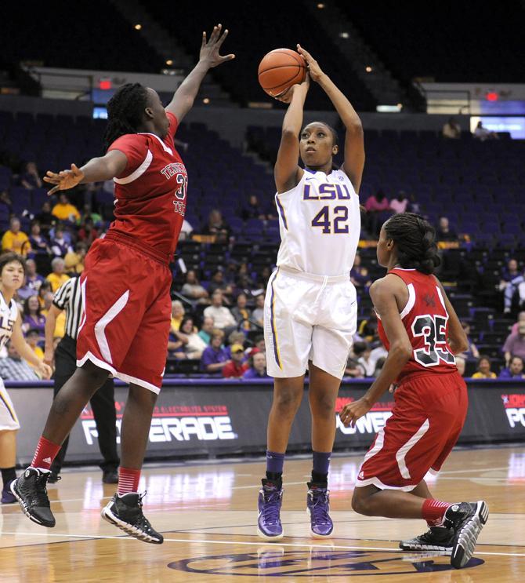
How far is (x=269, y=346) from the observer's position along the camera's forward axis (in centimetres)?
577

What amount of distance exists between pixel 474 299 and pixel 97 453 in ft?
37.9

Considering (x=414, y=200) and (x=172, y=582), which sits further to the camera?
(x=414, y=200)

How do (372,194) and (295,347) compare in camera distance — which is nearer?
(295,347)

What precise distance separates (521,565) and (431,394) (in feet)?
2.82

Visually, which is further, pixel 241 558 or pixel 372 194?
pixel 372 194

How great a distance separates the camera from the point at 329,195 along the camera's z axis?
18.8ft

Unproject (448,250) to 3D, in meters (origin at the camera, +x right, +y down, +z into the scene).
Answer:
(3.78, -0.83, 21.25)

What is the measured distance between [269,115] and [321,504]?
72.5ft

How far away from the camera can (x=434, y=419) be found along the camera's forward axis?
4.84m

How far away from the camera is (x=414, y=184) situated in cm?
2438

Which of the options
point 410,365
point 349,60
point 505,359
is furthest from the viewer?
point 349,60

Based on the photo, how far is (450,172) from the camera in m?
25.2

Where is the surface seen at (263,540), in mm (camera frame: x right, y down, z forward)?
(6, 1260, 5309)

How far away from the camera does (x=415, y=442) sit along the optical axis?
4.81m

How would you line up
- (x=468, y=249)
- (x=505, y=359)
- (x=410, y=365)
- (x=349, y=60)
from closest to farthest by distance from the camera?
(x=410, y=365) → (x=505, y=359) → (x=468, y=249) → (x=349, y=60)

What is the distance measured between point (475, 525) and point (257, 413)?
23.9ft

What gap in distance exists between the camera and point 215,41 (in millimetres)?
6031

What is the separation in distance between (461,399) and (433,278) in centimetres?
62

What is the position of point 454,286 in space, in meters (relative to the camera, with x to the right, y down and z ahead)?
(3.80, -0.11, 20.69)

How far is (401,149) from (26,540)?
71.3 ft

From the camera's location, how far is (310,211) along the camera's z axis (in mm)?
5691

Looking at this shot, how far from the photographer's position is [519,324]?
52.9 ft
